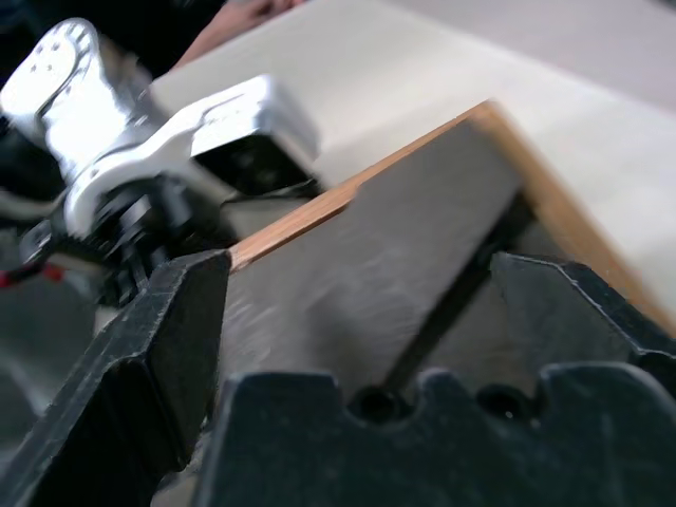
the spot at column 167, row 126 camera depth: 6.6 inches
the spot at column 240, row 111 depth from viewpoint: 6.0 inches
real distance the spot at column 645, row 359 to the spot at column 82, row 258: 6.4 inches
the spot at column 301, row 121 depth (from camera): 6.4 inches
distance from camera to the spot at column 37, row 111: 8.4 inches
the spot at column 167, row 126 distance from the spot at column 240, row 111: 1.4 inches
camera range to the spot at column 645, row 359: 2.4 inches
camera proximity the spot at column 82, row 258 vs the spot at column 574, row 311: the spot at column 574, row 311
